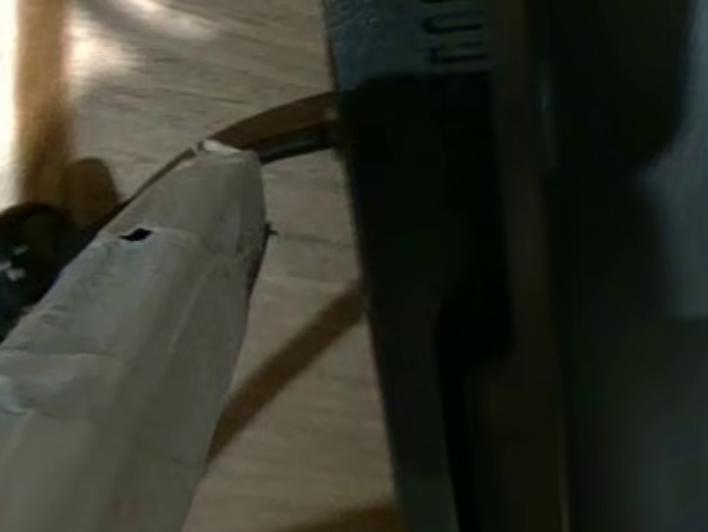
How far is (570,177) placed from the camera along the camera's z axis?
0.133 meters

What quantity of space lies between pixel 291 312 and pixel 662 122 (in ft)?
0.297

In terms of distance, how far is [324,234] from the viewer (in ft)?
0.653

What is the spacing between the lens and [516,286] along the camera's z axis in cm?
14.7

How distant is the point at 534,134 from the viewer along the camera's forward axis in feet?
0.433

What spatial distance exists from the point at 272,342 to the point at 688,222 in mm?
92

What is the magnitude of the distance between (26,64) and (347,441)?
0.085 meters

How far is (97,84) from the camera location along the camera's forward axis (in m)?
0.196

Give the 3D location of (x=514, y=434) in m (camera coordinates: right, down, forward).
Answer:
(0.024, 0.025, 0.164)

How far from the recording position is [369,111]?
160mm

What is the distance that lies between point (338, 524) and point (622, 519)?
79 mm

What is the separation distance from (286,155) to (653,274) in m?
0.077

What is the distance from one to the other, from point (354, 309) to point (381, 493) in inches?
1.50

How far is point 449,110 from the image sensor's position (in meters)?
0.160

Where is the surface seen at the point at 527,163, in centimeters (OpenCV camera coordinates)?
(2.1, -1.2, 13.5)

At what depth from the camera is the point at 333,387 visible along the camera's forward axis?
209 millimetres

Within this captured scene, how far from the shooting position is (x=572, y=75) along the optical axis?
12.9cm

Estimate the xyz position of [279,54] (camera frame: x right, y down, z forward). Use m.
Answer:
(-0.011, -0.036, 0.196)
